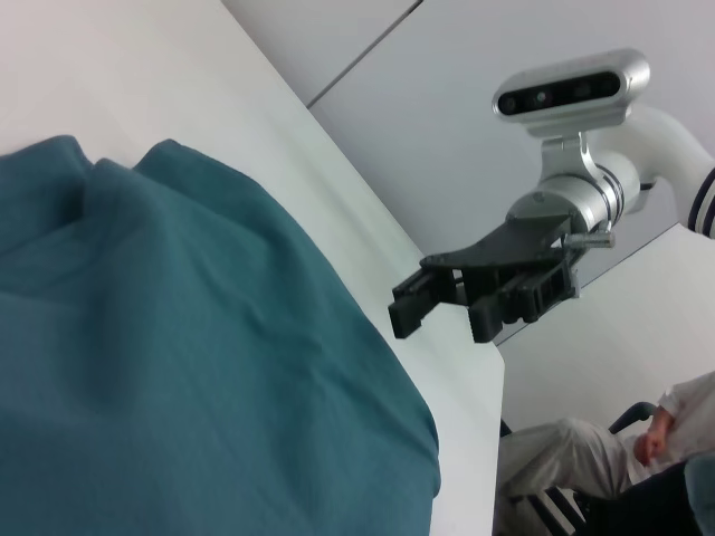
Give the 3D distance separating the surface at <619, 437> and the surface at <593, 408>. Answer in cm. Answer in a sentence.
The actual distance between the surface at <619, 437> and the surface at <593, 408> is close to 17.5 cm.
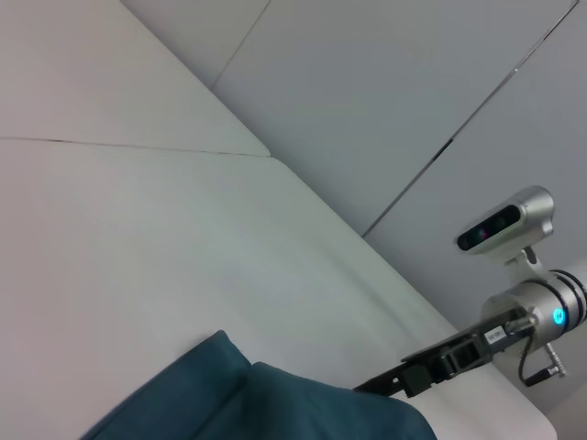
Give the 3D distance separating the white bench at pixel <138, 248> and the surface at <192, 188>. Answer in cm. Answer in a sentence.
The actual distance between the white bench at pixel <138, 248> and the surface at <192, 188> is close to 17.2 cm.
